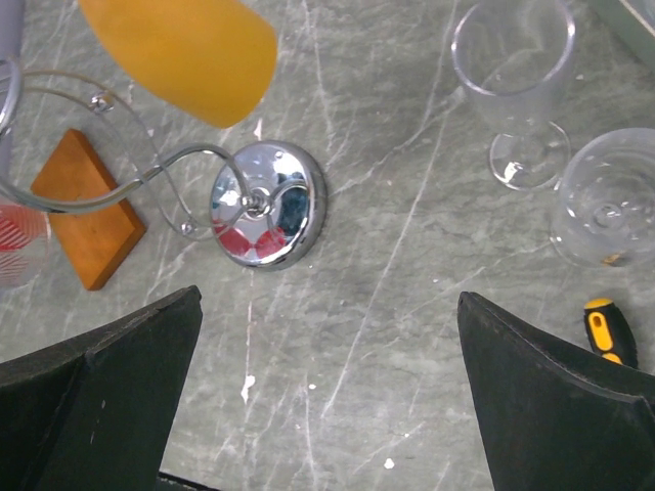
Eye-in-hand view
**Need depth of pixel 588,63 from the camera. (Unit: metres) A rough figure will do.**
around 0.37 m

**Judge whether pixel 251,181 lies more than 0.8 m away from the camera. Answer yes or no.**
no

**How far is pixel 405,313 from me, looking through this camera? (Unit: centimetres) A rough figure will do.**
around 43 cm

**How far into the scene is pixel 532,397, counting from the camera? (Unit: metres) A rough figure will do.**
around 0.09 m

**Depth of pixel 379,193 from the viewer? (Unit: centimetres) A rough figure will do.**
around 45 cm

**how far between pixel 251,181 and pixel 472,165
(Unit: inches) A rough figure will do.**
around 9 in

